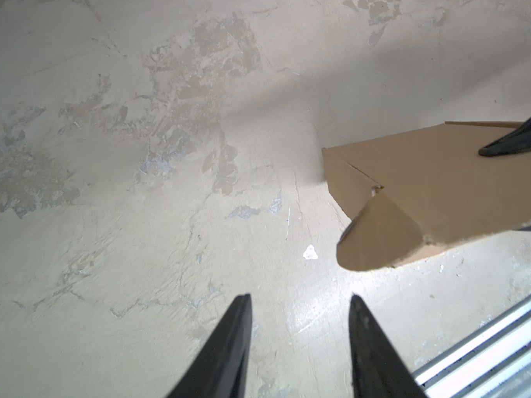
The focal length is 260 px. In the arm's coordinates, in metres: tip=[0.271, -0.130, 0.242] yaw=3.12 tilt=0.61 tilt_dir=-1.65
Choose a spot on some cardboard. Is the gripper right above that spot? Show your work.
Cardboard: pixel (425, 197)
Spot straight below the gripper: (287, 233)
Error right in the image ≈ 0.067 m
Error up in the image ≈ 0.038 m
Image right, in the arm's axes = (cos(yaw), sin(yaw)) = (cos(3.12), sin(3.12)) = (-1.000, 0.022)
Image up, in the arm's axes = (-sin(yaw), cos(yaw)) = (-0.022, -1.000)
Move = error right × image right + error up × image up = 0.067 × (-1.000, 0.022) + 0.038 × (-0.022, -1.000) = (-0.068, -0.037) m
New position = tip + move = (0.271, -0.130) + (-0.068, -0.037) = (0.203, -0.167) m
Length of the move = √((-0.068)² + (-0.037)²) = 0.077 m
Lined up (within 0.02 m)? 0.077 ≥ 0.02, so no
